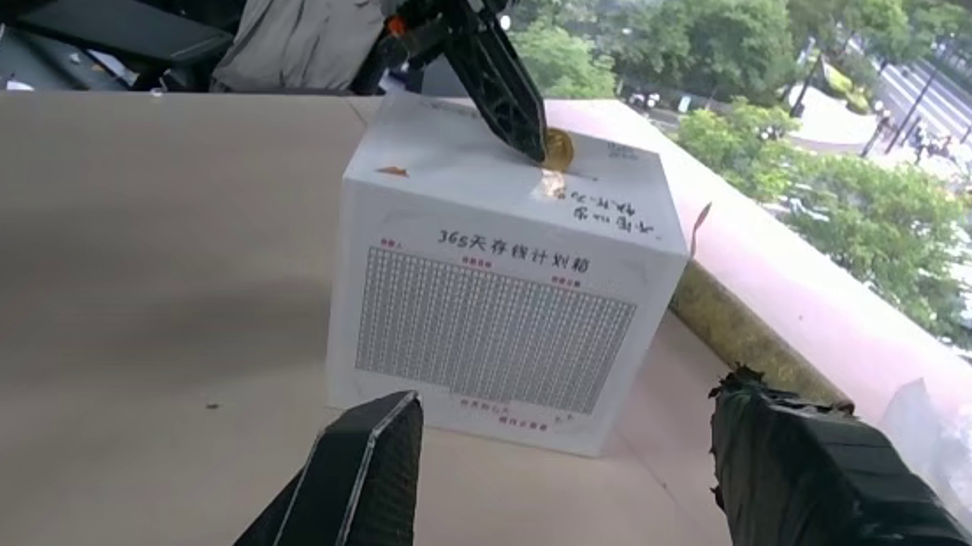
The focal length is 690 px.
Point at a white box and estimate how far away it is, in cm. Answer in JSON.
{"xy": [505, 285], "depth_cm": 38.4}
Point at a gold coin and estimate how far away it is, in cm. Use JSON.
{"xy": [561, 148], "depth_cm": 43.6}
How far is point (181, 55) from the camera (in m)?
1.01
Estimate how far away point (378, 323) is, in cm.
39.9
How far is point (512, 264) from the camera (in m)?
0.38
